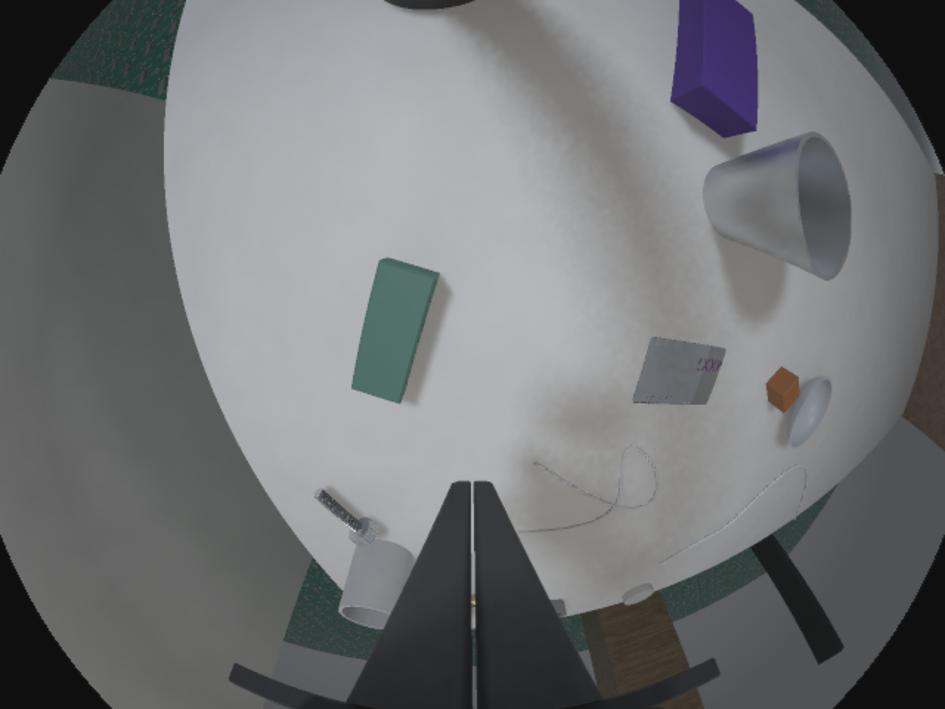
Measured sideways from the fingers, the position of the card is 16.3 cm to the right.
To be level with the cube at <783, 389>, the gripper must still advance 8.6 cm.
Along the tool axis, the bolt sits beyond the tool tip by 8.8 cm.
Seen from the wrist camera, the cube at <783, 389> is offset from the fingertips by 30.1 cm to the right.
